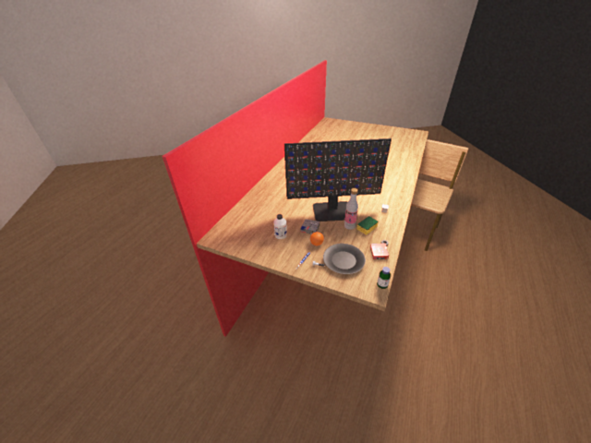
**Question:** the depth at the box at pixel (310, 226) (centimeters)?
**Answer:** 154

**Question:** If I'm looking through this camera, how far away is the sponge at pixel (367, 225) (centimeters)?
**Answer:** 152

**Question:** Which sits in front relative to the camera, the surface at (145, 267) or the bottle at pixel (280, 227)?
**Answer:** bottle at pixel (280, 227)

**Question:** Out of the surface at (310, 137) and the surface at (358, 189), which is closer in?
**Answer:** surface at (358, 189)

